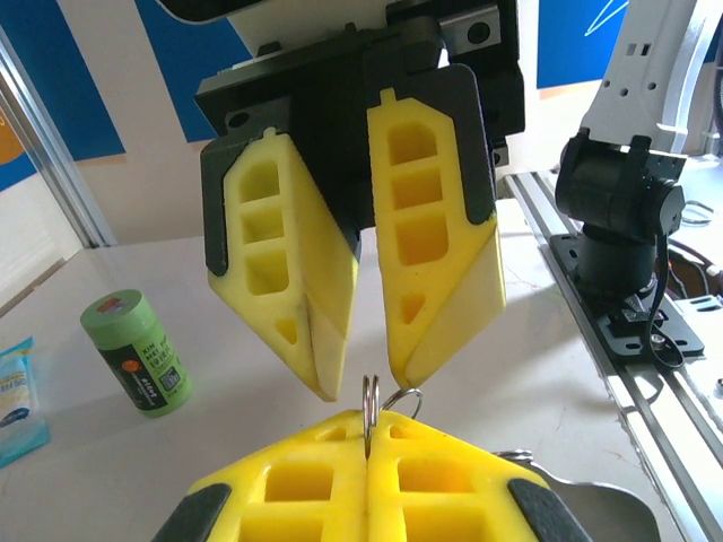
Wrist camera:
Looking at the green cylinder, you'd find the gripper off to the right in this shot.
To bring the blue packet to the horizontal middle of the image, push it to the right.
